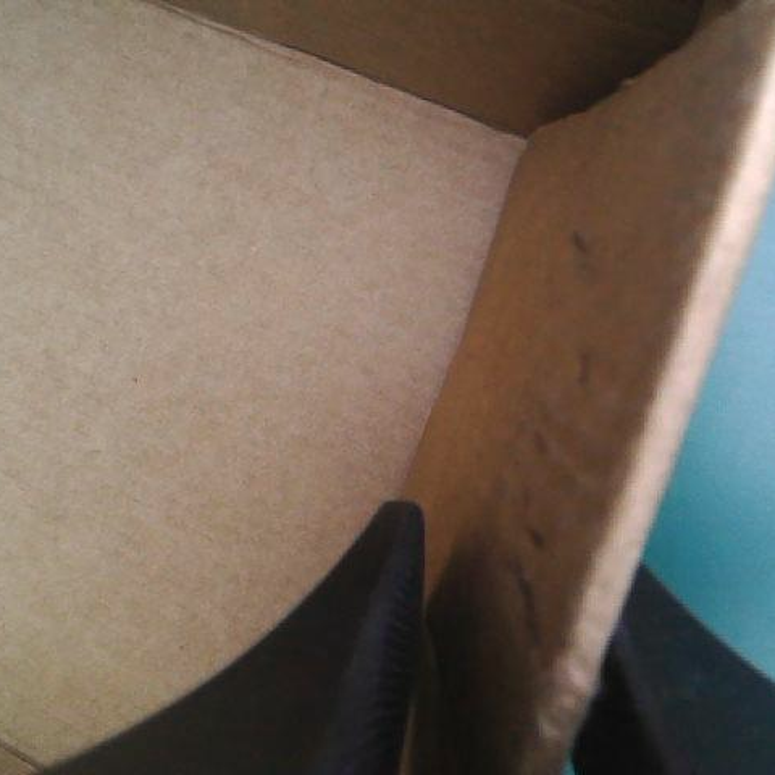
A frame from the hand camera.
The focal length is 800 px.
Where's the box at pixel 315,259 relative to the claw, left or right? Left.
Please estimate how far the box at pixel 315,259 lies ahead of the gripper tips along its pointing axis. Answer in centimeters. 6.7 cm.
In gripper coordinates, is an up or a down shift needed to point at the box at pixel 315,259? Up.
